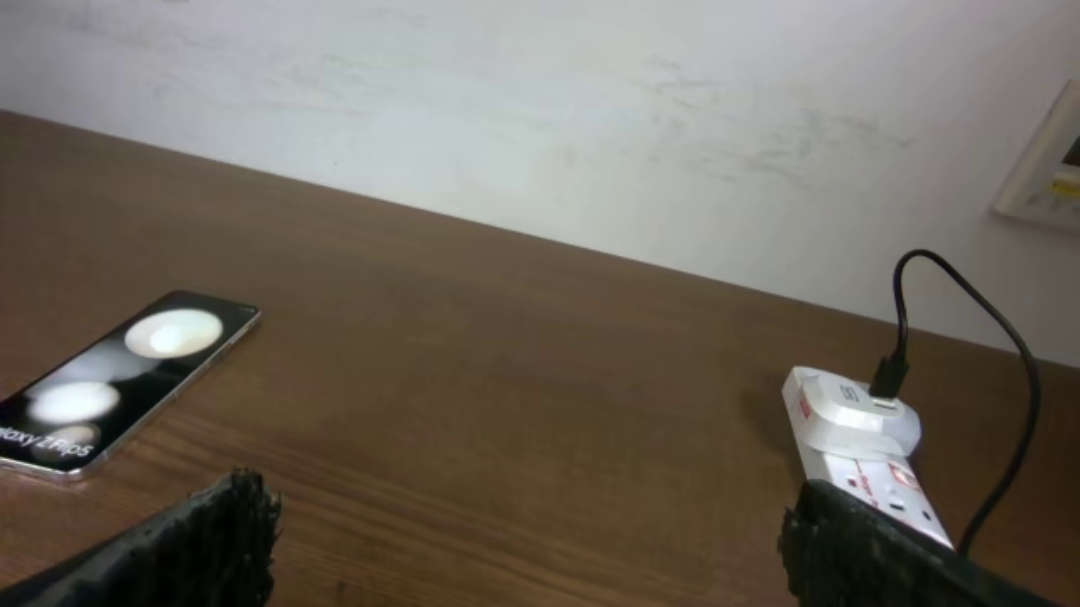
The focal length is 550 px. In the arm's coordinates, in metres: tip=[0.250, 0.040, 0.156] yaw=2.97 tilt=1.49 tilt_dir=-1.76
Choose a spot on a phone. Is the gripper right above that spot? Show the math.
Phone: pixel (73, 415)
Spot straight below the gripper: below the picture
Gap right in the picture ≈ -0.227 m
Gap up in the picture ≈ 0.158 m
Picture right, in the arm's axes = (cos(yaw), sin(yaw)) = (cos(2.97), sin(2.97)) = (-0.985, 0.171)
Picture up, in the arm's axes = (-sin(yaw), cos(yaw)) = (-0.171, -0.985)
Move = gap right × picture right + gap up × picture up = -0.227 × (-0.985, 0.171) + 0.158 × (-0.171, -0.985) = (0.197, -0.194) m
New position = tip + move = (0.250, 0.040) + (0.197, -0.194) = (0.447, -0.154) m
Length of the move = √(0.197² + (-0.194)²) = 0.276 m
Lined up (within 0.02 m)? 0.276 ≥ 0.02, so no
